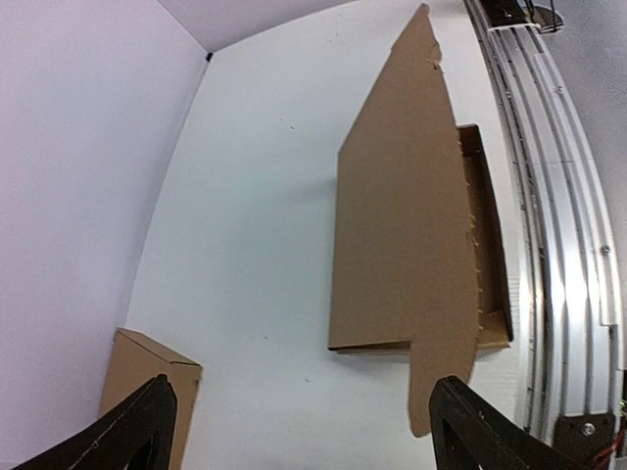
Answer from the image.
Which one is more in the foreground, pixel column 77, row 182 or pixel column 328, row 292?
pixel column 328, row 292
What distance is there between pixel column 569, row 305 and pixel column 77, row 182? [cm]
82.9 centimetres
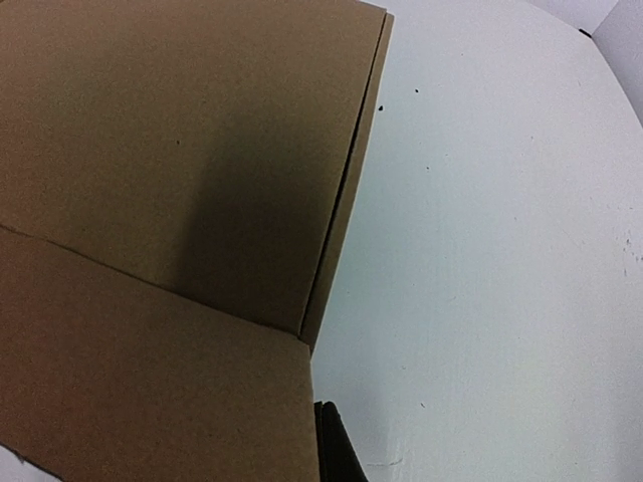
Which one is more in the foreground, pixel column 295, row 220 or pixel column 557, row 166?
pixel column 295, row 220
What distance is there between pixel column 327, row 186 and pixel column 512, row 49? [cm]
32.8 centimetres
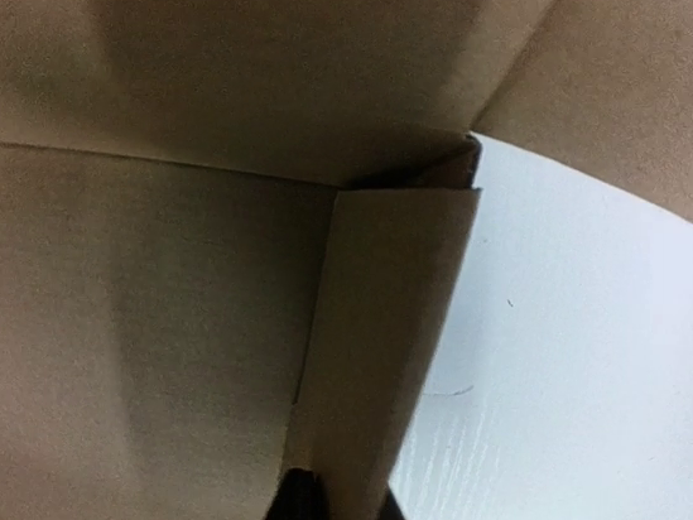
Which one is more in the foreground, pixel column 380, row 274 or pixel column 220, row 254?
pixel column 380, row 274
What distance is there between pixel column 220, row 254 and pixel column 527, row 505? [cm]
13.9 centimetres
